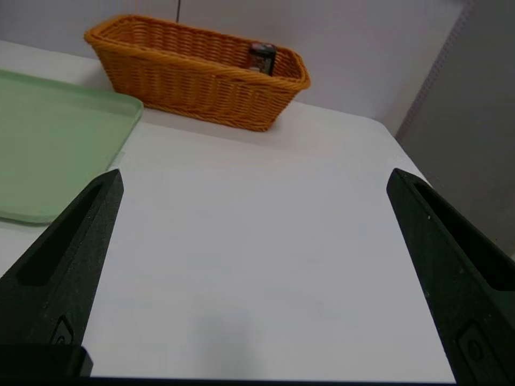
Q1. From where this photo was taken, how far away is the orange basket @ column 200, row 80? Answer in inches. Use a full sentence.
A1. The orange basket @ column 200, row 80 is at a depth of 17.3 inches.

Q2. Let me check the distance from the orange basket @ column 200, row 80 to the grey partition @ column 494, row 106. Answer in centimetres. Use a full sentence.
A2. As the crow flies, the orange basket @ column 200, row 80 to the grey partition @ column 494, row 106 is 61.2 centimetres.

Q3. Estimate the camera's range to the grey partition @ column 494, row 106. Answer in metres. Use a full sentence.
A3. Looking through the camera, the grey partition @ column 494, row 106 is about 0.679 metres away.

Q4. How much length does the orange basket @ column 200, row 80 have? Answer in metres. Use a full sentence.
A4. The true length of the orange basket @ column 200, row 80, not its pixel size, is 0.265 metres.

